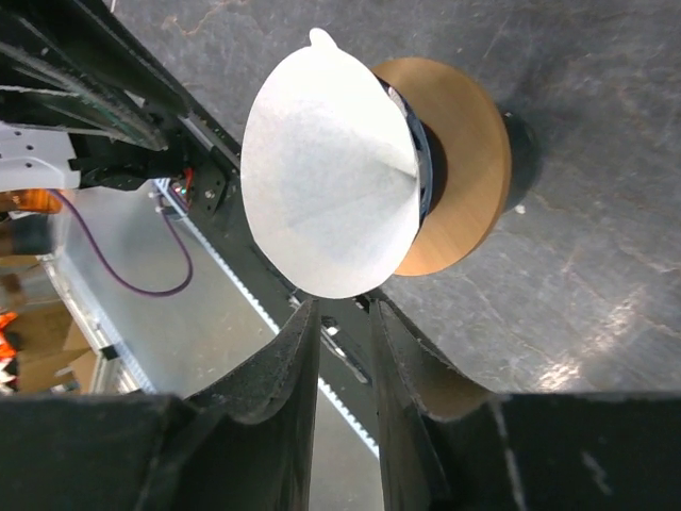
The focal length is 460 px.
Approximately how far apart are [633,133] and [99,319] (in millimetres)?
923

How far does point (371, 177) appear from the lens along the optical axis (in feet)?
0.834

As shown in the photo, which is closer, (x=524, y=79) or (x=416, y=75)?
(x=416, y=75)

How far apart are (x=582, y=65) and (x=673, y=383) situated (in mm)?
233

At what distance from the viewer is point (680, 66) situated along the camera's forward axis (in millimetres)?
280

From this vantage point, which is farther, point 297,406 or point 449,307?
point 449,307

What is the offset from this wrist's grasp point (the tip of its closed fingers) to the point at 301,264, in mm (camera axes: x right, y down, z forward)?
(-20, -14, 73)

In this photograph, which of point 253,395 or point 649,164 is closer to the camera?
point 253,395

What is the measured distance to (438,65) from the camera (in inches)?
9.13

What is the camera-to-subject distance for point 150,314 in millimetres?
766

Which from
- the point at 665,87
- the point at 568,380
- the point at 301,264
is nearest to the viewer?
the point at 301,264

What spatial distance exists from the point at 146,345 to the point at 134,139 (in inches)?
26.26

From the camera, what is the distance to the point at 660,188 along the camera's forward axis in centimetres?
29.9

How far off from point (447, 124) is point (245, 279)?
0.407 meters

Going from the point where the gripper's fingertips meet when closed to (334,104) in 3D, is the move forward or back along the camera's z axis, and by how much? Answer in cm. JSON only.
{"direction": "forward", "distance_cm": 6.3}

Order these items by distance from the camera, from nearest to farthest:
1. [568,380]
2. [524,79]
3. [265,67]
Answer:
[524,79], [568,380], [265,67]

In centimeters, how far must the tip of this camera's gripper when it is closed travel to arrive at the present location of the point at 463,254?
11.5

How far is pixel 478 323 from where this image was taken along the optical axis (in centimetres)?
40.1

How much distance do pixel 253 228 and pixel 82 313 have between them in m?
0.877

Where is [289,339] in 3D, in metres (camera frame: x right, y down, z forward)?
(-0.012, 0.020, 0.109)

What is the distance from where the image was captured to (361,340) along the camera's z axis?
0.490 m

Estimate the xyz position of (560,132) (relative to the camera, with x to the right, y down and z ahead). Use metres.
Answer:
(0.161, -0.090, 0.330)

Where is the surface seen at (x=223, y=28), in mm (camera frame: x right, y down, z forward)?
(-134, -261, 528)

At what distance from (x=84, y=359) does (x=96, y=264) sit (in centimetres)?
66.2

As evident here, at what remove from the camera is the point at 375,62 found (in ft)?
1.355

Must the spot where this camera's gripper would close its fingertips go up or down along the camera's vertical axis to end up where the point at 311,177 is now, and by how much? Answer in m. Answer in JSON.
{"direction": "up", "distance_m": 0.058}

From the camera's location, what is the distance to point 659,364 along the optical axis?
31.9 centimetres
